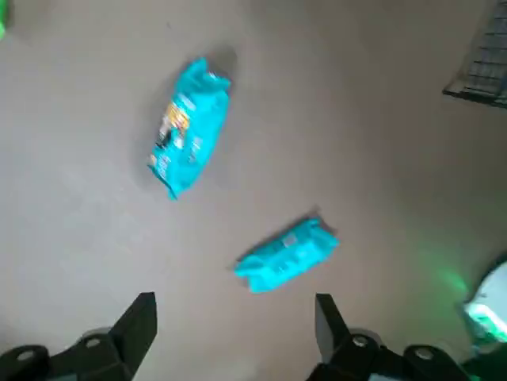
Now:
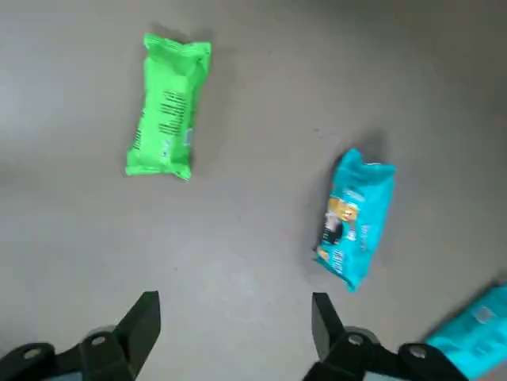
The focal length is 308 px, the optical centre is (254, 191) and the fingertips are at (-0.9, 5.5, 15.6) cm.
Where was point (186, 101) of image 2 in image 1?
out of view
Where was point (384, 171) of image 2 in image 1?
[220, 84]
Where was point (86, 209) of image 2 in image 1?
out of view
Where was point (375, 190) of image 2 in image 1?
[207, 100]
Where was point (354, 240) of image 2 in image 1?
[181, 149]
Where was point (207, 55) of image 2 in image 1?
out of view
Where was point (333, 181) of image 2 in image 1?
[175, 86]
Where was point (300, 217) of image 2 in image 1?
[140, 119]
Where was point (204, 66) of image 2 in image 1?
out of view
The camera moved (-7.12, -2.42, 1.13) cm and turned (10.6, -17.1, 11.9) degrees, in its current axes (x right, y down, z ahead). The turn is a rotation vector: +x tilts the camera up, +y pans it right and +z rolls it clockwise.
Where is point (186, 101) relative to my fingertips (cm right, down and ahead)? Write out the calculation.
Match in image 1: out of view, so can't triangulate
Depth ≈ 25.7 cm
Right of the camera = (x − centre x) × depth ÷ focal length = (186 − 254) × 25.7 ÷ 308 = -5.7 cm
Down from the camera = (y − centre y) × depth ÷ focal length = (101 − 191) × 25.7 ÷ 308 = -7.5 cm
From the fingertips = (right, down, depth) − fingertips = (-5.7, -7.5, 25.7) − (-0.9, 5.5, 15.6) = (-4.8, -13.0, 10.1) cm
Would closing now pinch that exact spot? no
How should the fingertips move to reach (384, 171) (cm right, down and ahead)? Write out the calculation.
Match in image 1: (220, 84)
Lens distortion: small
Corrected for the turn = (220, 84) rotated by (-10.6, 17.1, -11.9) degrees = (297, 144)
Shift in x = 297 − 384 = -87 px
Pixels from centre = 297 − 254 = 43 px
Depth = (focal length × move right − pixels from centre × move ahead) ÷ shift = (308 × (-7.12) − 43 × 1.13) ÷ (-87) = (-2192.96 − 48.59) ÷ (-87) = -2241.55 ÷ (-87) = 25.8 cm
Right of the camera = (x − centre x) × depth ÷ focal length = (384 − 254) × 25.8 ÷ 308 = 10.9 cm
Down from the camera = (y − centre y) × depth ÷ focal length = (171 − 191) × 25.8 ÷ 308 = -1.7 cm
From the fingertips = (right, down, depth) − fingertips = (10.9, -1.7, 25.8) − (-0.9, 5.5, 15.6) = (11.8, -7.2, 10.2) cm
Would closing now pinch that exact spot? no
